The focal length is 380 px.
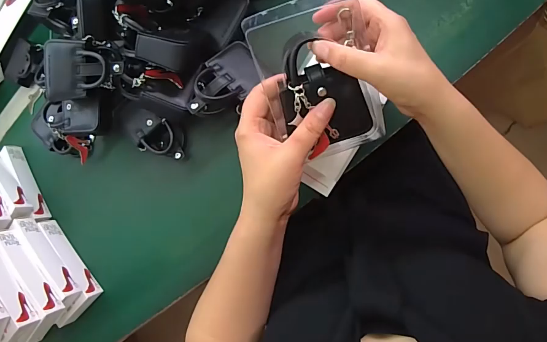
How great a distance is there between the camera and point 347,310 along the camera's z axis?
268 mm

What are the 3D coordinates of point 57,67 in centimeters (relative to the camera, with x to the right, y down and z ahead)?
(-25.8, -12.0, 38.5)

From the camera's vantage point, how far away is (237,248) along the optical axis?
1.132 ft

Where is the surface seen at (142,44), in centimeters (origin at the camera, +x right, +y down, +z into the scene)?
(-14.2, -13.5, 37.4)

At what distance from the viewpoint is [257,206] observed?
326 mm

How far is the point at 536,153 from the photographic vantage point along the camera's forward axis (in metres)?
1.01

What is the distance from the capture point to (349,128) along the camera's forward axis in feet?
1.07

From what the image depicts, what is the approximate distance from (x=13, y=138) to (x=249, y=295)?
499 millimetres

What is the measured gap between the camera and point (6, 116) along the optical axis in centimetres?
54.6

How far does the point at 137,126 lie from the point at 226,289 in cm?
23.2

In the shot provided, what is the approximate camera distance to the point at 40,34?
21.31 inches

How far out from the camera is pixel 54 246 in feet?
1.56

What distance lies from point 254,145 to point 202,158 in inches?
6.83

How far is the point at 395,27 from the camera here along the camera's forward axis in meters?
0.28

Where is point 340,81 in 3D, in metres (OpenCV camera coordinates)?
(0.056, -0.075, 0.312)
